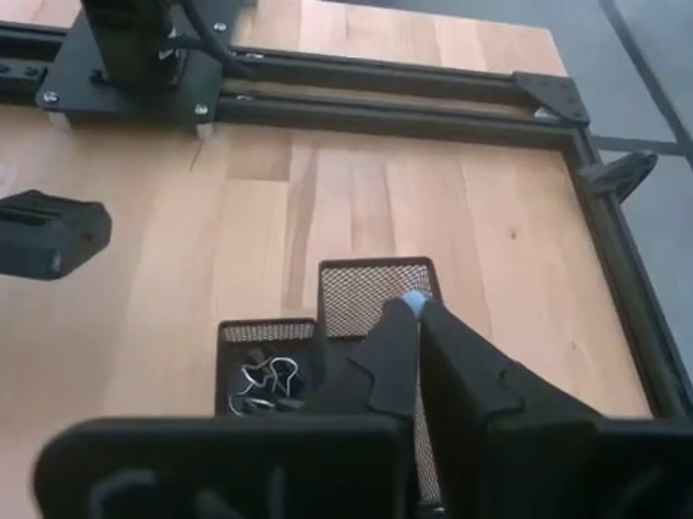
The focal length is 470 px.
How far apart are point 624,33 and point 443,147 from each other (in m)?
2.42

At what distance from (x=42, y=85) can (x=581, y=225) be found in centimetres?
42.3

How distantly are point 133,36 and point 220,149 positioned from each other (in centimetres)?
9.4

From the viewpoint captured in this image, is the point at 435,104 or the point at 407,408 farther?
the point at 435,104

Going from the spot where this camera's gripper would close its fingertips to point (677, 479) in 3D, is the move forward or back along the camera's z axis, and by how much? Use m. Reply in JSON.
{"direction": "back", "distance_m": 0.074}

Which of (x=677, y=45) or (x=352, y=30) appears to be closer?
(x=352, y=30)

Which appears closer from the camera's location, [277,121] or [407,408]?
[407,408]

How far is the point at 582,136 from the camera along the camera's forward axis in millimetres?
403

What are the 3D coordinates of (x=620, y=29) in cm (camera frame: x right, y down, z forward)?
(133.9, -112.7, 221.1)

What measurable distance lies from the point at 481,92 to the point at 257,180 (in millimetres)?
224

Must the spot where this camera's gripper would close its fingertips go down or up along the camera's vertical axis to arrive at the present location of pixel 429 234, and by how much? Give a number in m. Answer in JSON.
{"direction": "up", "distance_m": 0.038}

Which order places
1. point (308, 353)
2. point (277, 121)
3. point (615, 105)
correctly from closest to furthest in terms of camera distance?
1. point (308, 353)
2. point (277, 121)
3. point (615, 105)

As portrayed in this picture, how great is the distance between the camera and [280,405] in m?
0.26

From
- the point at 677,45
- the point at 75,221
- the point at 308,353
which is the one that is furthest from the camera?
the point at 677,45

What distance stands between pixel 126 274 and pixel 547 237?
1.000 feet

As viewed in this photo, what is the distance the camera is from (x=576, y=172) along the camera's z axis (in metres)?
0.39

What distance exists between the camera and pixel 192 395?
270 millimetres

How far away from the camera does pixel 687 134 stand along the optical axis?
1832 millimetres

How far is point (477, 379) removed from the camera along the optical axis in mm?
69

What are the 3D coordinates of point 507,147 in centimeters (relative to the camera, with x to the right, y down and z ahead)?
(14.3, -9.9, 40.9)

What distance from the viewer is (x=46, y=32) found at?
1.300 feet

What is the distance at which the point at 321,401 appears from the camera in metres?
0.06

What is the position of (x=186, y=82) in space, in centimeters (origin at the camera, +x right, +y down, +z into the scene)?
(-12.4, -13.8, 36.9)

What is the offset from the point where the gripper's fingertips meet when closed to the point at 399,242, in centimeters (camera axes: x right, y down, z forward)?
(2.4, -3.1, 23.4)

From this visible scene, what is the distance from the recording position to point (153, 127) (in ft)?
1.23

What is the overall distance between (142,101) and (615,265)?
375 mm

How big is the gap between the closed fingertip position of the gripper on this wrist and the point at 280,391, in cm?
17.6
